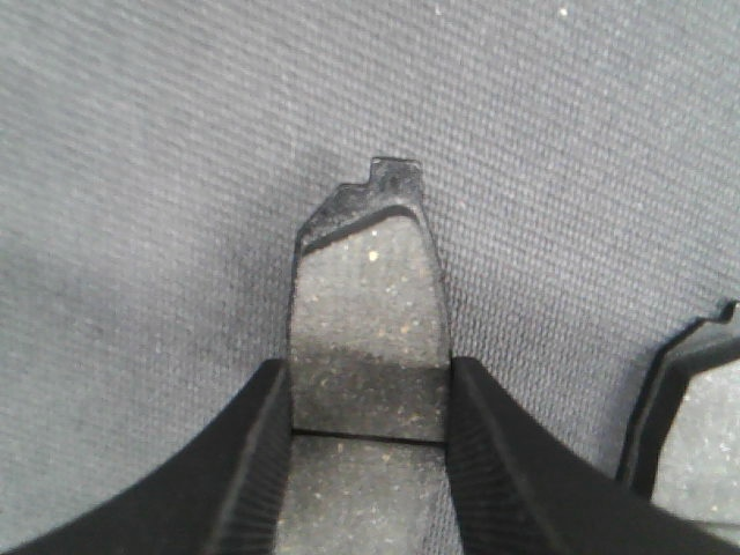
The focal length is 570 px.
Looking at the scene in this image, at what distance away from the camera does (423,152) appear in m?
0.13

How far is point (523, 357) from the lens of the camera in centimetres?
14.6

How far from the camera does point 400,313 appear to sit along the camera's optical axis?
0.11m

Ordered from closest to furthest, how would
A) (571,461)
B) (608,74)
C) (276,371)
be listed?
(571,461)
(276,371)
(608,74)

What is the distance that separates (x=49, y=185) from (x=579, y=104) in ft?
0.39

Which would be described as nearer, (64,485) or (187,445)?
(187,445)

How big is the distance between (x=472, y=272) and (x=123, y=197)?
3.25 inches

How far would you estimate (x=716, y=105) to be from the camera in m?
0.14

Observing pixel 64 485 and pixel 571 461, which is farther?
pixel 64 485

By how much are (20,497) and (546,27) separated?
6.69 inches

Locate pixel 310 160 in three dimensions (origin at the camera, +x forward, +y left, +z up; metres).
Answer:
(0.130, 0.013, 0.022)

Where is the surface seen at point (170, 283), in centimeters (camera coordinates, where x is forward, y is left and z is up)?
(13.4, 4.6, -0.6)

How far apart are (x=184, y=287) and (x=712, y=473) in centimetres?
13.8

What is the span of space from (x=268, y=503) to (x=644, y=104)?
0.12 metres

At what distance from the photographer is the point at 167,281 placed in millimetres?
134

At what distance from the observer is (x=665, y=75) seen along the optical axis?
0.434 ft

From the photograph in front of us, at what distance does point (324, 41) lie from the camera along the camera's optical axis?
0.407ft

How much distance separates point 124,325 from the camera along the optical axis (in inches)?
5.34

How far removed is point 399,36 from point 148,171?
0.06 metres

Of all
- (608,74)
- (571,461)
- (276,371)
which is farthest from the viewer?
(608,74)

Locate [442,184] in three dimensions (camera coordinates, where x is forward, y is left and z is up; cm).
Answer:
(13.4, -1.7, 1.7)

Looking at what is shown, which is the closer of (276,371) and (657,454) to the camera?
(276,371)

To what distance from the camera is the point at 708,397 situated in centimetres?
13.9
